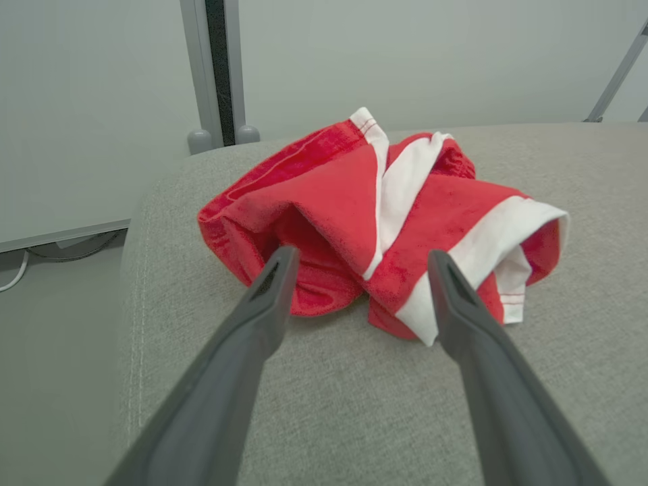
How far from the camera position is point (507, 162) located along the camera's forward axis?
326mm

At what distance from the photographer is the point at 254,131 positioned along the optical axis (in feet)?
2.014

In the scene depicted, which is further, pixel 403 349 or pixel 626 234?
pixel 626 234

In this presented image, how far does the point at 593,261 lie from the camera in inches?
8.61

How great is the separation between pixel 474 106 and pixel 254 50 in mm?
525

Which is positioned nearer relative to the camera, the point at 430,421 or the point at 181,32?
the point at 430,421

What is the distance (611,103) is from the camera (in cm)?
91.2

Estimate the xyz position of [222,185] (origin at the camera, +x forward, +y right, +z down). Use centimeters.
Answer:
(28.5, -8.4, -4.8)

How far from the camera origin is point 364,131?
0.221 metres

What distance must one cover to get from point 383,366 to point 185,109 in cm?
54.0

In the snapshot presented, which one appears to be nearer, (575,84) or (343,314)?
(343,314)

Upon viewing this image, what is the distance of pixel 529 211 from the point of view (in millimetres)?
136

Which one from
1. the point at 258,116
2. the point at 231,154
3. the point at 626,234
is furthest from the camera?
the point at 258,116

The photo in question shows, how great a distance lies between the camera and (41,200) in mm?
569

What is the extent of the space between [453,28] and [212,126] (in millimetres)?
486

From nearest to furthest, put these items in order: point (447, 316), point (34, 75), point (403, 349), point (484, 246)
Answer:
point (447, 316) < point (484, 246) < point (403, 349) < point (34, 75)

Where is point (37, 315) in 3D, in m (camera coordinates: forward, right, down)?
(0.588, -0.476, 0.121)

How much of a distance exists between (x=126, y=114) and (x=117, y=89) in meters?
0.038

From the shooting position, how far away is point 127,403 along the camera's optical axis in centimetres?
18.0

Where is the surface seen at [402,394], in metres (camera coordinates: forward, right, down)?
(0.154, 0.037, 0.073)

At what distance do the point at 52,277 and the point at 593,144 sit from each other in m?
0.904

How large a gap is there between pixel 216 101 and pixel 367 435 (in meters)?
0.565

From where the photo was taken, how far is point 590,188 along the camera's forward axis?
0.967ft
